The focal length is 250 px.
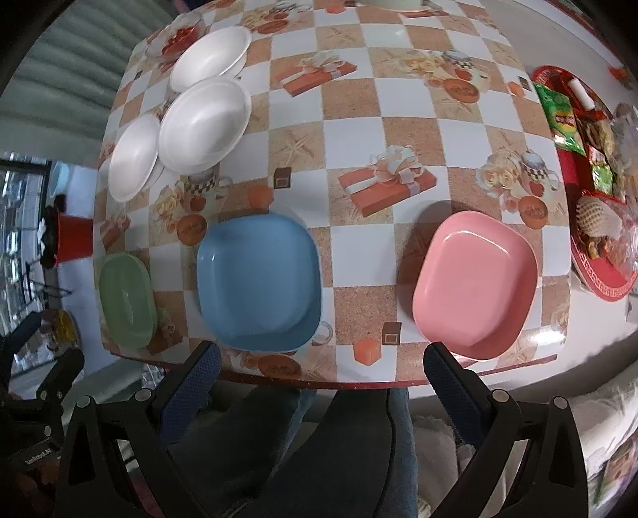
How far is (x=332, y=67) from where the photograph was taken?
0.725ft

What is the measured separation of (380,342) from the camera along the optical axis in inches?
9.55

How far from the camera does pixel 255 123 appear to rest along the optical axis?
0.244 metres

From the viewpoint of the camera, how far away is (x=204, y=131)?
0.789ft

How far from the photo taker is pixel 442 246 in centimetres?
21.6

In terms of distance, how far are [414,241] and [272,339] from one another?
175 mm

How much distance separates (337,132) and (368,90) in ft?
0.223

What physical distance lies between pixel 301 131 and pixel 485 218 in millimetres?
208

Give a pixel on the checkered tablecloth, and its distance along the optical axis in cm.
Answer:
(402, 132), 21.7 cm

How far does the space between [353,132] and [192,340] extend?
311mm

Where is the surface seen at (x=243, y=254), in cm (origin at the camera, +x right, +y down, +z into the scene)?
(-7.8, -2.0, 24.8)

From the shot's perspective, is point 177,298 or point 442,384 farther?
point 177,298

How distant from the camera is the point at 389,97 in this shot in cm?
21.5

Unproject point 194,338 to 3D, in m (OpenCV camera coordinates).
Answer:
(-0.159, 0.084, 0.281)

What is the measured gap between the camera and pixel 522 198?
198 mm

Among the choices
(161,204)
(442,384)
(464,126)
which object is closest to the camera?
(442,384)

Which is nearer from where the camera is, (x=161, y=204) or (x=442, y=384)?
(x=442, y=384)

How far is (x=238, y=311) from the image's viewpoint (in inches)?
10.38
